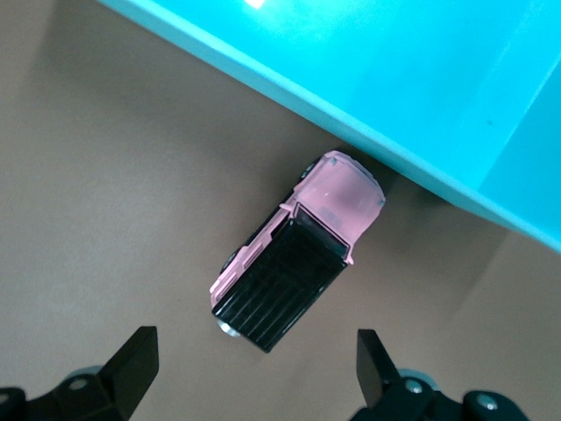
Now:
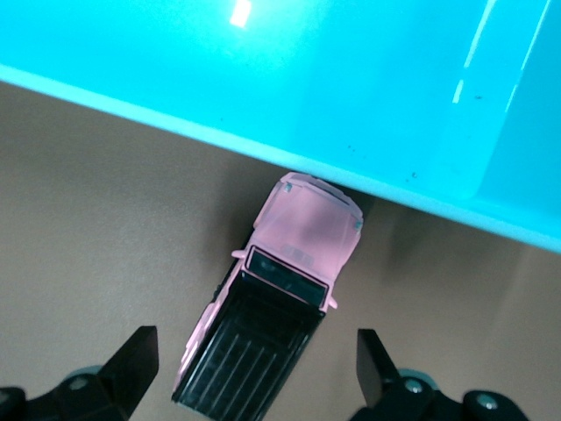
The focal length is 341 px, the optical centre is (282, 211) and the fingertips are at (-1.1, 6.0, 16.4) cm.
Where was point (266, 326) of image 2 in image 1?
[300, 265]
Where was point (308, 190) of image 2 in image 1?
[348, 167]
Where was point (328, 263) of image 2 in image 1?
[352, 228]
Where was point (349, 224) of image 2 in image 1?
[374, 201]
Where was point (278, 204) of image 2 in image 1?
[323, 174]
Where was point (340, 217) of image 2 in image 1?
[368, 194]
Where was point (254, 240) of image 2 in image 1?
[299, 199]
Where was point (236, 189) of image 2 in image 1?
[284, 155]
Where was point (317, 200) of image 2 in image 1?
[354, 176]
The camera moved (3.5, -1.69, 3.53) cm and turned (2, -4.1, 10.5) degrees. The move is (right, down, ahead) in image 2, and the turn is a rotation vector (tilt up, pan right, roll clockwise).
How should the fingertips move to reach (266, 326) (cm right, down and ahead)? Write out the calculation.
Same point in image 1: (300, 265)
Lens distortion: small
With the camera's turn undone = (300, 265) rotated by (-2, 4.1, -10.5) degrees = (335, 271)
Shift in x = 335 − 266 = 69 px
Pixels from centre = 335 − 282 = 53 px
Depth = (focal length × move right − pixels from centre × move ahead) ÷ shift = (341 × 3.5 − 53 × 3.53) ÷ 69 = (1193.5 − 187.09) ÷ 69 = 1006.41 ÷ 69 = 14.6 cm
Right of the camera = (x − centre x) × depth ÷ focal length = (266 − 282) × 14.6 ÷ 341 = -0.7 cm
Down from the camera = (y − centre y) × depth ÷ focal length = (326 − 211) × 14.6 ÷ 341 = 4.9 cm
From the fingertips = (right, down, depth) − fingertips = (-0.7, 4.9, 14.6) − (-1.1, 6.0, 16.4) = (0.4, -1.1, -1.8) cm
Between the fingers? maybe
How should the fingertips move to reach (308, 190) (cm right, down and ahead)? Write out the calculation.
Same point in image 1: (348, 167)
Lens distortion: small
With the camera's turn undone = (348, 167) rotated by (-2, 4.1, -10.5) degrees = (365, 165)
Shift in x = 365 − 308 = 57 px
Pixels from centre = 365 − 282 = 83 px
Depth = (focal length × move right − pixels from centre × move ahead) ÷ shift = (341 × 3.5 − 83 × 3.53) ÷ 57 = (1193.5 − 292.99) ÷ 57 = 900.51 ÷ 57 = 15.8 cm
Right of the camera = (x − centre x) × depth ÷ focal length = (308 − 282) × 15.8 ÷ 341 = 1.2 cm
Down from the camera = (y − centre y) × depth ÷ focal length = (190 − 211) × 15.8 ÷ 341 = -1.0 cm
From the fingertips = (right, down, depth) − fingertips = (1.2, -1.0, 15.8) − (-1.1, 6.0, 16.4) = (2.3, -7.0, -0.6) cm
Between the fingers? no
